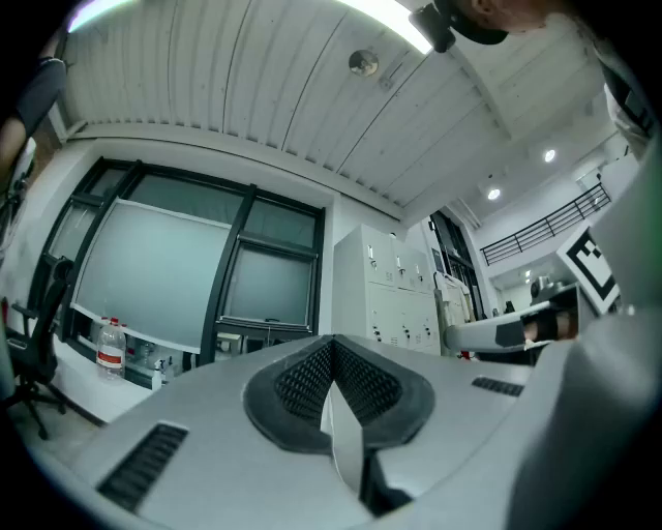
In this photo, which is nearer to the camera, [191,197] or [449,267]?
[191,197]

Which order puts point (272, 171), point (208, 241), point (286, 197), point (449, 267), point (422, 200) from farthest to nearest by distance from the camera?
point (449, 267) > point (422, 200) > point (286, 197) > point (272, 171) > point (208, 241)

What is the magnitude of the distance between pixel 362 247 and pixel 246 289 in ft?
3.483

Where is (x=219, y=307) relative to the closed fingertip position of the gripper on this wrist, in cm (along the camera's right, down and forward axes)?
(-89.7, 31.4, 96.3)

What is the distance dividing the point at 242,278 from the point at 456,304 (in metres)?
2.565

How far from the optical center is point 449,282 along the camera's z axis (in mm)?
1869

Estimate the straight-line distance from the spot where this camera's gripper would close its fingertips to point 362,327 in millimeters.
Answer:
817

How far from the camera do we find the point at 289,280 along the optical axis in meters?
1.526

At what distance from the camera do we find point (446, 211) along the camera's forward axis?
486.7 cm

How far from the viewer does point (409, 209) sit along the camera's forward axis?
89.02 inches

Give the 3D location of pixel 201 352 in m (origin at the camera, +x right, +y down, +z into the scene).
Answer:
(-0.960, 0.669, 0.864)

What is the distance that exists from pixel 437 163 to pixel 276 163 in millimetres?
1940

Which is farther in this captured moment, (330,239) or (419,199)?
(419,199)

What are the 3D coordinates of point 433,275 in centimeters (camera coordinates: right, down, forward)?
(153.1, 20.5, 208.5)

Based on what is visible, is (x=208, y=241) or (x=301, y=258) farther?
(x=301, y=258)

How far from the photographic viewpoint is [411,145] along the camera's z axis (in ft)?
4.673

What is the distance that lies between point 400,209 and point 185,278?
2.842 meters

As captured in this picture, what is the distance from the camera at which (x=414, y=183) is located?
75.24 inches

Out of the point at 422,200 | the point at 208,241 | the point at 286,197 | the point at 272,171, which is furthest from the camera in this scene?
the point at 422,200

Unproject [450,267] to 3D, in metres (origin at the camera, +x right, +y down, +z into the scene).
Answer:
(3.048, 0.139, 3.435)

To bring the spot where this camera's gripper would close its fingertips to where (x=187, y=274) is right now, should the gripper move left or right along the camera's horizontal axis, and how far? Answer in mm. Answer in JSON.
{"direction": "left", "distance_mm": 1239}

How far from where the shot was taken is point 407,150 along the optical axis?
1493mm

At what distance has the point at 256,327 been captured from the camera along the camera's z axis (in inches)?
46.02

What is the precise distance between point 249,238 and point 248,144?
1.068 meters

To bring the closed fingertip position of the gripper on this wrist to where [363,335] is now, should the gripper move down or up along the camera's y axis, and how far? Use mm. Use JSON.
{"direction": "down", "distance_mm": 357}

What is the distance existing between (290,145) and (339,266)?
1453mm

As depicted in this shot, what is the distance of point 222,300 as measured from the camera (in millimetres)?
1106
